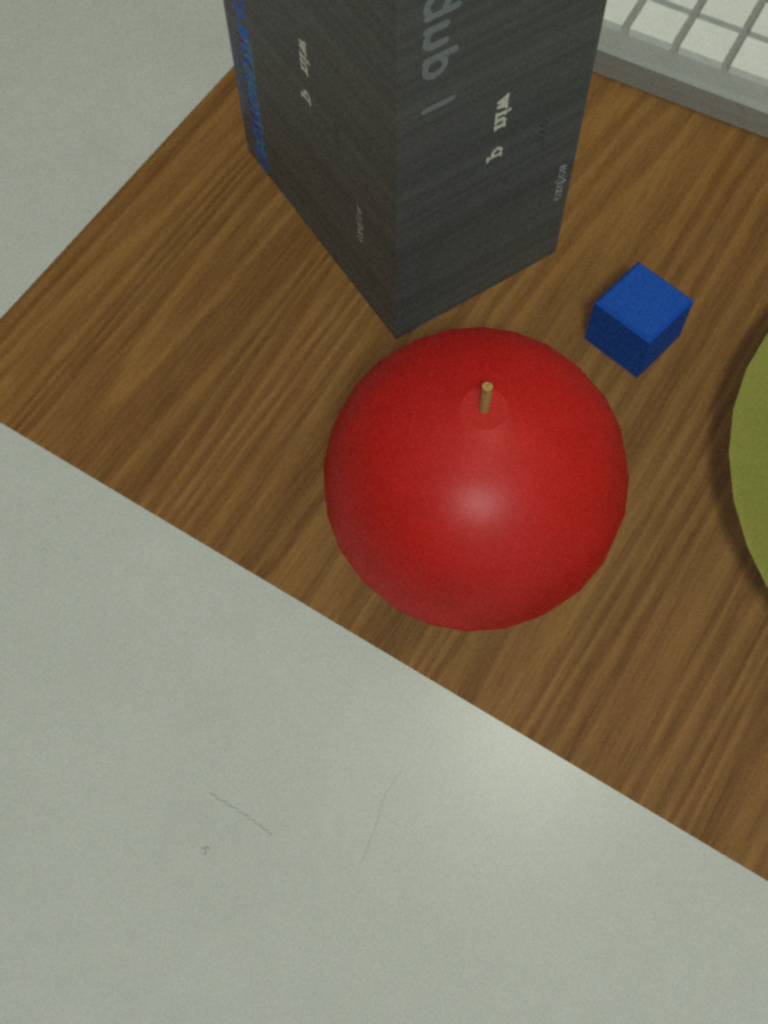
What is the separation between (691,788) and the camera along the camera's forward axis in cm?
30.0

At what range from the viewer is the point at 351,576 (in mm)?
327

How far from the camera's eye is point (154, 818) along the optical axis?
0.299 metres

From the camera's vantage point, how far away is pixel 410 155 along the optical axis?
0.289m

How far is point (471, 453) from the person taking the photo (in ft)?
0.858

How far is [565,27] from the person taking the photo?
283mm

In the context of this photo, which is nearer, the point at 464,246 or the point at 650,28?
the point at 464,246

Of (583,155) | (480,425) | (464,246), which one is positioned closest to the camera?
(480,425)

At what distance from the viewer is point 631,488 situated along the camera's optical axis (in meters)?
0.338

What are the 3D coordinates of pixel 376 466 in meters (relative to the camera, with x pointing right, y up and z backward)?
(-0.002, 0.011, -0.269)

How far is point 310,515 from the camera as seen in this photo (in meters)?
0.336

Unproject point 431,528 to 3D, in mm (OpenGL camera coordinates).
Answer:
(11, -4, -264)

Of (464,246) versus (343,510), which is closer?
(343,510)

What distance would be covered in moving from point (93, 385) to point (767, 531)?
20.9 centimetres

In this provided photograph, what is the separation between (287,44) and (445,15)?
0.236 feet

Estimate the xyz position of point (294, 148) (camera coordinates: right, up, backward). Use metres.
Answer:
(-0.028, 0.114, -0.352)

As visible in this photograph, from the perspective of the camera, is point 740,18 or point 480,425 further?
point 740,18

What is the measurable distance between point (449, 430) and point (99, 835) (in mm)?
143

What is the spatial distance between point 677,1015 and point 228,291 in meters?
0.252

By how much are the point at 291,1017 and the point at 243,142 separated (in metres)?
0.285

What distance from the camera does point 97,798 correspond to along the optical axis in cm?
30.1

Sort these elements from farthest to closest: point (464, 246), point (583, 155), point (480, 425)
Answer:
1. point (583, 155)
2. point (464, 246)
3. point (480, 425)

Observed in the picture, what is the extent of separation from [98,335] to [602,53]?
0.205 m
